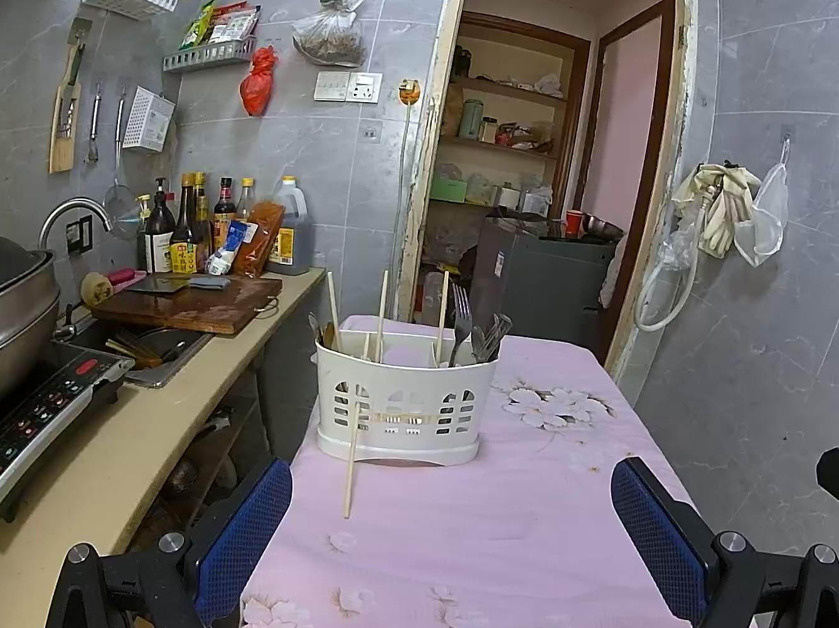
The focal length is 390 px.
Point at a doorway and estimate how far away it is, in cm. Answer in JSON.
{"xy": [568, 180], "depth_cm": 204.8}
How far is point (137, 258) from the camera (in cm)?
74.7
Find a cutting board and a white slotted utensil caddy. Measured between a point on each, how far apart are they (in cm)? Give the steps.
Cutting board: pixel (226, 310), depth: about 60.7 cm
White slotted utensil caddy: pixel (418, 415), depth: about 38.6 cm
Difference in the image plane: about 39.6 cm
Depth difference = 60.7 - 38.6 = 22.1 cm
Straight-line distance = sqrt(difference in the image plane^2 + depth difference^2) = sqrt(39.6^2 + 22.1^2) = 45.3 cm
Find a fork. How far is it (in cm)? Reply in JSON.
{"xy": [459, 329], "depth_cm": 41.2}
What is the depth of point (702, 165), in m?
0.81
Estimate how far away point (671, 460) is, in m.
1.01
